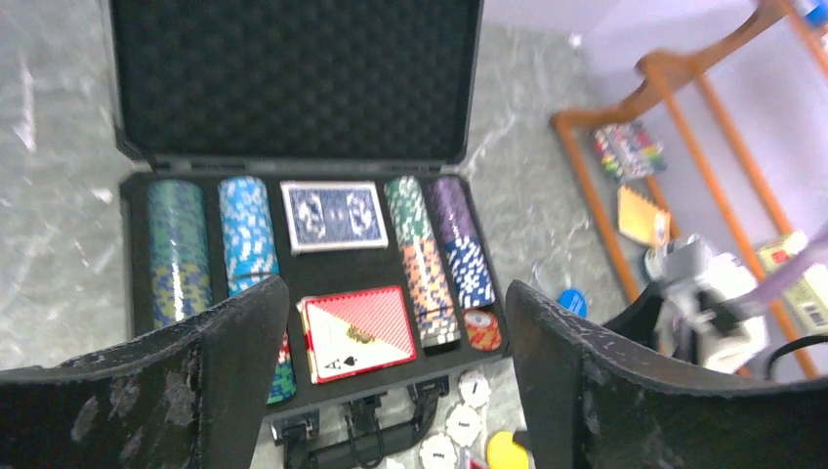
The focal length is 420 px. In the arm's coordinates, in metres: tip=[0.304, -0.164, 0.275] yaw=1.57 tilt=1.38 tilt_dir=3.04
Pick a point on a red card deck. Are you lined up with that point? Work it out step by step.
Red card deck: at (357, 329)
Where the gripper would land if lowered straight down: (272, 381)
Gap right in the picture ≈ 0.054 m
Gap up in the picture ≈ 0.038 m
Picture right, in the arm's axes = (cos(yaw), sin(yaw)) = (cos(1.57), sin(1.57)) = (0.001, 1.000)
Picture up, in the arm's axes = (-sin(yaw), cos(yaw)) = (-1.000, 0.001)
Move = gap right × picture right + gap up × picture up = 0.054 × (0.001, 1.000) + 0.038 × (-1.000, 0.001) = (-0.038, 0.054) m
New position = tip + move = (0.304, -0.164) + (-0.038, 0.054) = (0.266, -0.110) m
Length of the move = √((-0.038)² + 0.054²) = 0.066 m
Lined up (within 0.02 m)? 0.066 ≥ 0.02, so no
